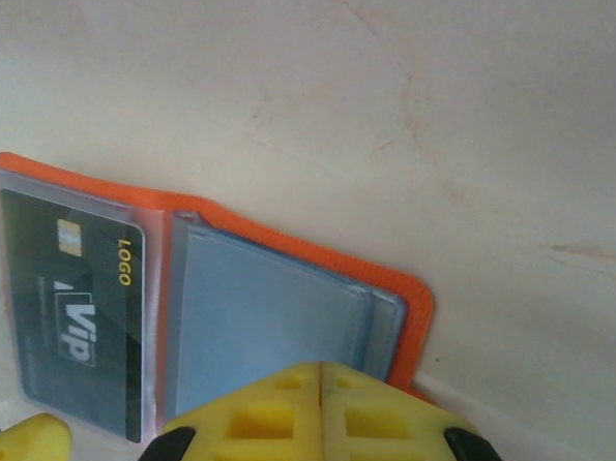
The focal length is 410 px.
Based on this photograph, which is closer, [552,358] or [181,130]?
[552,358]

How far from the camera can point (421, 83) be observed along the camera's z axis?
0.276 ft

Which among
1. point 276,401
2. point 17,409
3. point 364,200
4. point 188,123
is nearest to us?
point 276,401

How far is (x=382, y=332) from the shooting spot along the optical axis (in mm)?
97

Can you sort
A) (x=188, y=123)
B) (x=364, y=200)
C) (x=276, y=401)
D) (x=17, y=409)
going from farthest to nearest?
1. (x=17, y=409)
2. (x=188, y=123)
3. (x=364, y=200)
4. (x=276, y=401)

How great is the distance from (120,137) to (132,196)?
0.076 ft

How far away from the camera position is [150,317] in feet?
0.411

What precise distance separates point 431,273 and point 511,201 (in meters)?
0.023

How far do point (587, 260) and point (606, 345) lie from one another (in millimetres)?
18

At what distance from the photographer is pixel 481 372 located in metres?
0.092

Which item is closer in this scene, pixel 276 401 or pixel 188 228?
pixel 276 401

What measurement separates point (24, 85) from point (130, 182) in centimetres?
6.2

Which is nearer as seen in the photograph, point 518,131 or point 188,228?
point 518,131

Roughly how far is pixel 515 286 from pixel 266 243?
0.062 m

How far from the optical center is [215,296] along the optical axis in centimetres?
11.4

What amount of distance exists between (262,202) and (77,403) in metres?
0.110

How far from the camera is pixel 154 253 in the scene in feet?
0.388

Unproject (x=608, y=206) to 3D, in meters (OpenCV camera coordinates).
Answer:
(0.055, -0.004, 0.073)

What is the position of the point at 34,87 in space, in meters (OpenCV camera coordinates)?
(-0.099, -0.052, 0.149)

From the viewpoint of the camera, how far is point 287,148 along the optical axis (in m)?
0.103

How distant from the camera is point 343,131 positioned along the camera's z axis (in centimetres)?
9.5

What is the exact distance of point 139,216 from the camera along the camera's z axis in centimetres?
11.6

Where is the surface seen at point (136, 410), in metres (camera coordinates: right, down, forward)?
(-0.060, 0.063, 0.140)
